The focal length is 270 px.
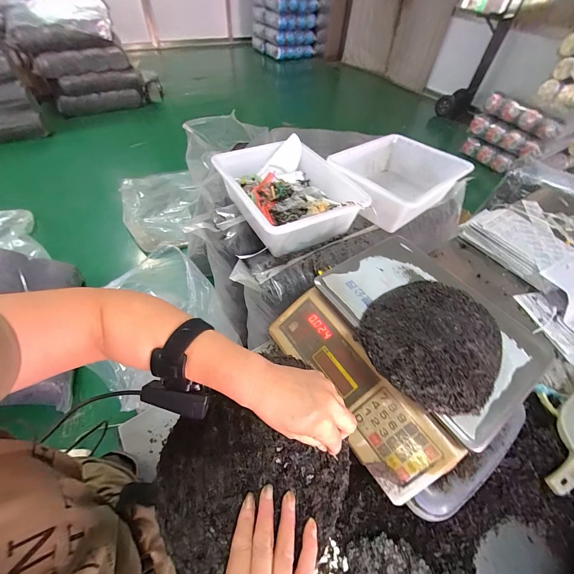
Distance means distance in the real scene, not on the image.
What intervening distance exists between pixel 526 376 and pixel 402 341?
19.6cm

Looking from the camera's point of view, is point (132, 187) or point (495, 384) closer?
point (495, 384)

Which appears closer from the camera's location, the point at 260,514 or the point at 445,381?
the point at 260,514

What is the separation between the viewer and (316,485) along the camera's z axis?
0.273 meters

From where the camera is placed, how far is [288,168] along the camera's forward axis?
0.783 metres

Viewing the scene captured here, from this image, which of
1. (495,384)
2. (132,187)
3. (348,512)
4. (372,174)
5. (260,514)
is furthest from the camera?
(132,187)

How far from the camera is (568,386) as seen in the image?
62.6 centimetres

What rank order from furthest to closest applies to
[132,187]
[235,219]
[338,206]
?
[132,187]
[235,219]
[338,206]

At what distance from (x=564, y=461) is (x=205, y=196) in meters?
1.445

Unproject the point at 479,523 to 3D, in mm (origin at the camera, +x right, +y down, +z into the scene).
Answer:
(343, 420, 472)

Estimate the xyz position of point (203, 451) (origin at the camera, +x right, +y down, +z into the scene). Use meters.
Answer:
(-0.089, 0.175, 0.283)

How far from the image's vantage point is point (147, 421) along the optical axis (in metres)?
0.561

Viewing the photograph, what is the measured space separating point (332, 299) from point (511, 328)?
0.942 feet

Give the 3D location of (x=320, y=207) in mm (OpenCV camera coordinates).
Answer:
(84, -201, 671)

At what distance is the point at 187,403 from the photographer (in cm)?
28.5

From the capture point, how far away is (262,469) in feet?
0.903

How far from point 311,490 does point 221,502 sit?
0.292ft

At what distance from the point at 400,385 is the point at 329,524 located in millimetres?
167

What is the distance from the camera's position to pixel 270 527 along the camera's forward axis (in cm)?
23.9

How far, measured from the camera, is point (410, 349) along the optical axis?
14.22 inches

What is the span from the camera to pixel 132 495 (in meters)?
0.344

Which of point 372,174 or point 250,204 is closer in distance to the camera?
point 250,204

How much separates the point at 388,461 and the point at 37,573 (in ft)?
1.218
